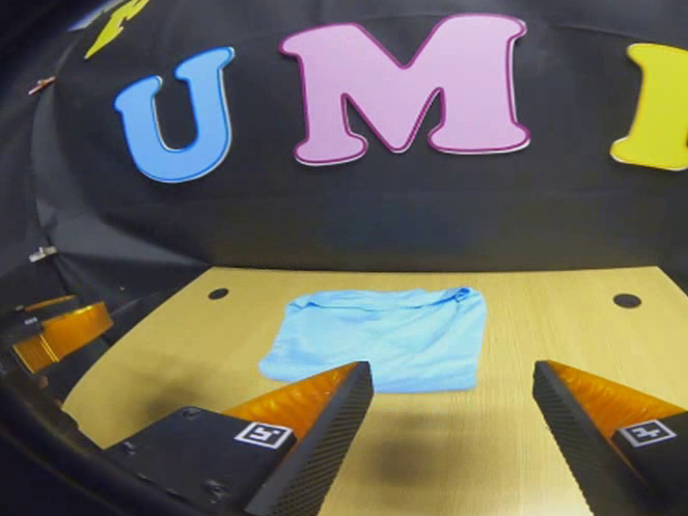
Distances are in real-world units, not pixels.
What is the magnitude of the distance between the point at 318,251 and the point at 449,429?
44.8 cm

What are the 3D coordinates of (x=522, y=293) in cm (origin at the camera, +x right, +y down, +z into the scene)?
(33.6, 8.3, 56.5)

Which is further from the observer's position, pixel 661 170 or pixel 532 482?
pixel 661 170

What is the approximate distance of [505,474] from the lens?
0.270 m

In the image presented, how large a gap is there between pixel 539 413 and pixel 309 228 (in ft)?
1.699

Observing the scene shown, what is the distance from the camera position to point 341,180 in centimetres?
52.5

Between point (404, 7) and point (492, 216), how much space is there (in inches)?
15.74

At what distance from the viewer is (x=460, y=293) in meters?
0.595

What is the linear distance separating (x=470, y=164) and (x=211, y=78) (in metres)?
0.475

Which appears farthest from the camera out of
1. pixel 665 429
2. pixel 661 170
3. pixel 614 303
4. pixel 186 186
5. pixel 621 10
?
pixel 186 186

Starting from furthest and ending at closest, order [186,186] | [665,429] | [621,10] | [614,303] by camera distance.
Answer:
[186,186]
[614,303]
[621,10]
[665,429]

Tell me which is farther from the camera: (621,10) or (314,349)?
(314,349)

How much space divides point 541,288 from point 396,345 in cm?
31.7

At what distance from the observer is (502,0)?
26.8 cm

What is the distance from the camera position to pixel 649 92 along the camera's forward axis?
0.262m

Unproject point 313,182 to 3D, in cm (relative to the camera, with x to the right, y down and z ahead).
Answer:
(-5.5, -14.0, 54.3)

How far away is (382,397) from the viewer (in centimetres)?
43.2

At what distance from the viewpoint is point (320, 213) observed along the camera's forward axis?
0.595 metres

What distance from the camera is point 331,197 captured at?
56.0 cm

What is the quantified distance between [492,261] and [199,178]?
60.9 centimetres

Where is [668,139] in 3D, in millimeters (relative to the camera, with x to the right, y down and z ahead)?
(479, -209, 291)

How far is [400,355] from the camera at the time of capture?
493mm
